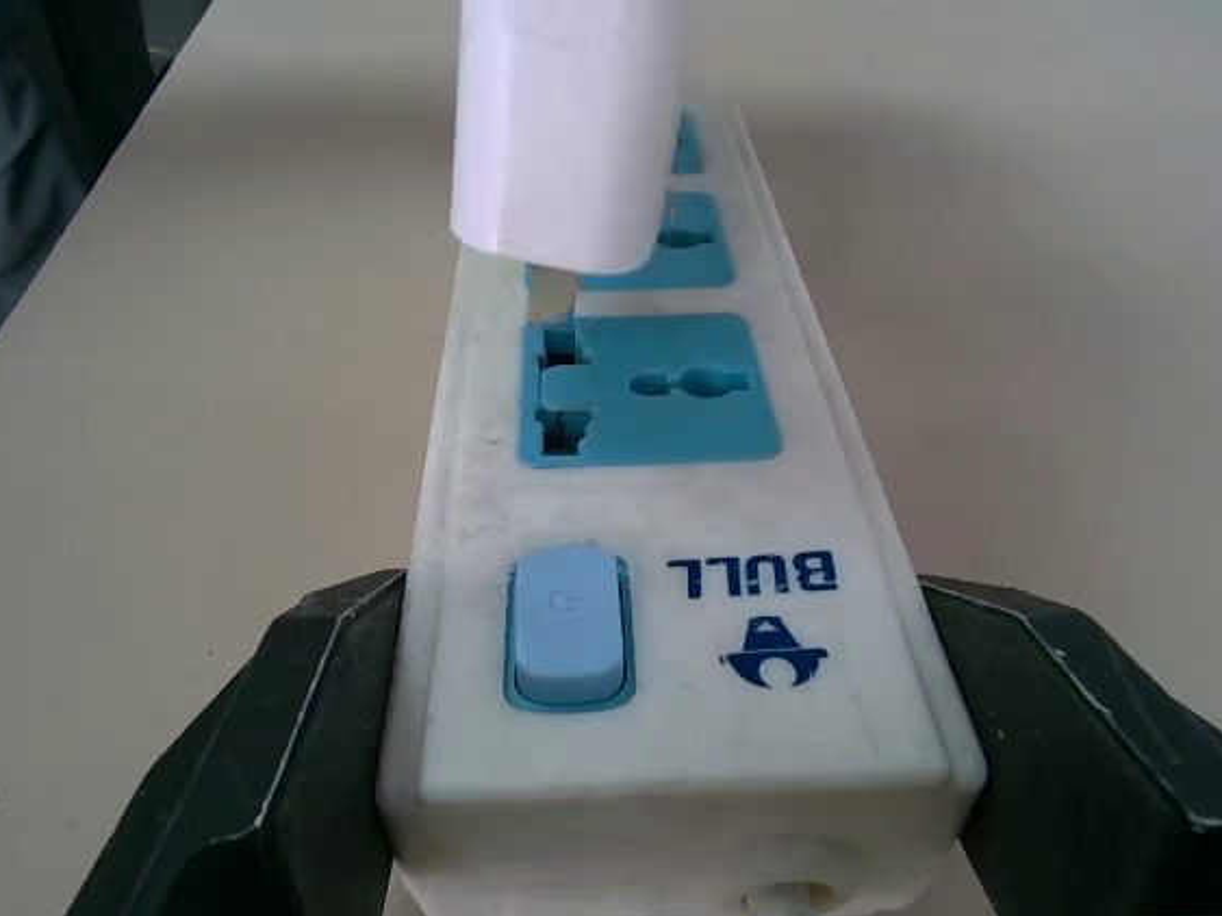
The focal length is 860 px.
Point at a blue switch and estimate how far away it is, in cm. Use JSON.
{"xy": [563, 626], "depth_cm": 8.0}
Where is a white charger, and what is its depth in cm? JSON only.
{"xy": [563, 122], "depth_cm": 8.7}
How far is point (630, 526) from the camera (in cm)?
9.3
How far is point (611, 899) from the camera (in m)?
0.084
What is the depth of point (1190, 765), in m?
0.060
